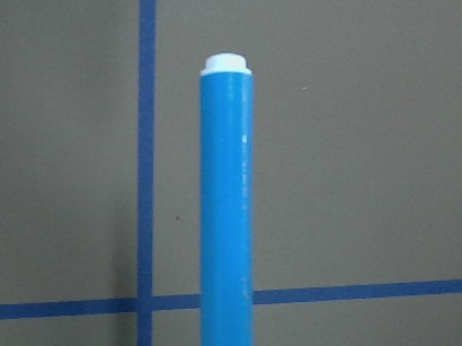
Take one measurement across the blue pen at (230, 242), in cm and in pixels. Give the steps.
Actual size ≈ 1.4 cm
Opposite edges: (201, 242), (251, 242)
Size in pixels = 251 - 201 = 50 px
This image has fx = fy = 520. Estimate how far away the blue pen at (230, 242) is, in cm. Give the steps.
Distance = focal length * actual size / size in pixels = 520 * 1.4 / 50 = 14.6 cm
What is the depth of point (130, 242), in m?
0.346
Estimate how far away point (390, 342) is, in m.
0.376
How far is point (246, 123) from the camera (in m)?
0.139
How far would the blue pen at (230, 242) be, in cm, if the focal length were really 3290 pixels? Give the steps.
Distance = focal length * actual size / size in pixels = 3290 * 1.4 / 50 = 92.1 cm
